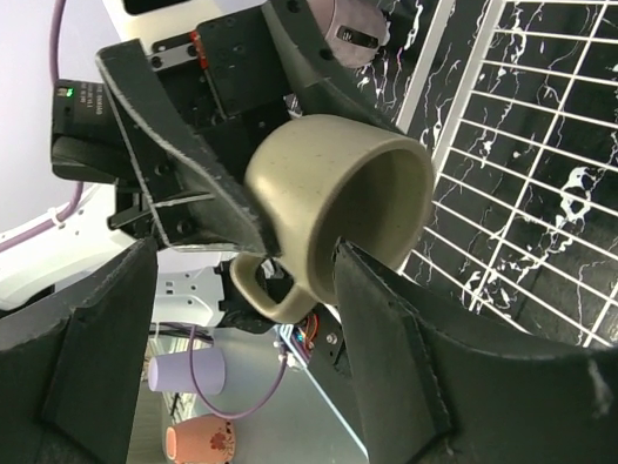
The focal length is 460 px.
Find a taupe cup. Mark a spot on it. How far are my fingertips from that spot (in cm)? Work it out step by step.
Where the fingertips would meet: pixel (242, 247), depth ≈ 14.9 cm
Taupe cup: pixel (330, 176), depth ≈ 14.5 cm
Forward = object depth − fingertip depth = 14.5 − 14.9 = -0.4 cm
Right of the fingertips ≈ 2.8 cm
Down from the fingertips ≈ -2.3 cm
Distance = √(forward² + right² + down²) = √((-0.4)² + 2.8² + (-2.3)²) = 3.6 cm
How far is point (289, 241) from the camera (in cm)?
15.5
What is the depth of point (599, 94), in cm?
35.2
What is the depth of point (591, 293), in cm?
34.0
